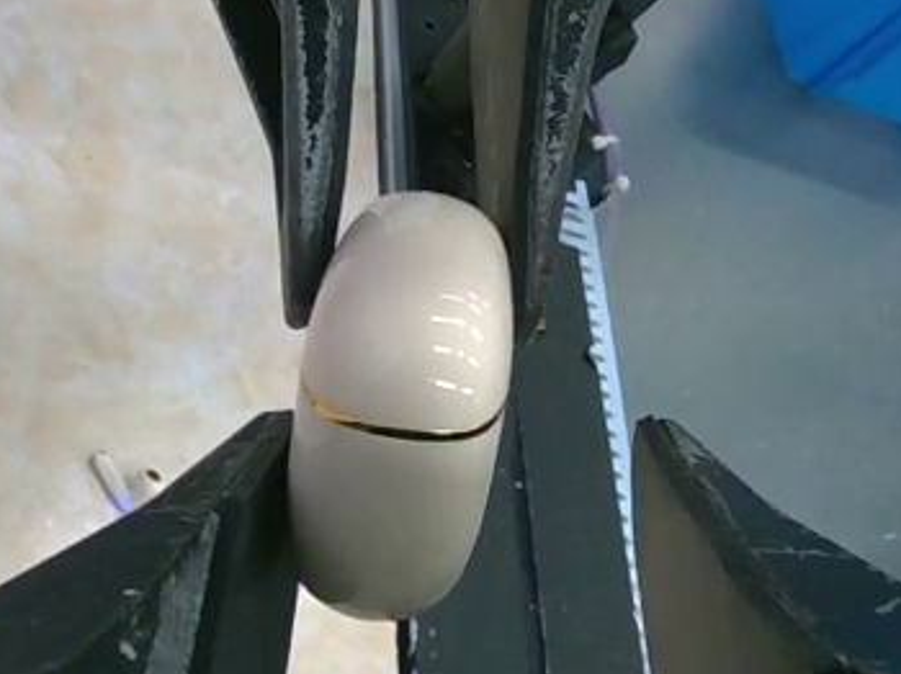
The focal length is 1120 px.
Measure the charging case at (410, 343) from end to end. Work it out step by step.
Physical size ≈ 4.9 cm
Opposite edges: (376, 618), (429, 191)
Size in the image = √((429 − 376)² + (618 − 191)²) = 430 px
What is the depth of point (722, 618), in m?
0.089
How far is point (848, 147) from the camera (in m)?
0.822
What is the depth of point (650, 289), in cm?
62.8
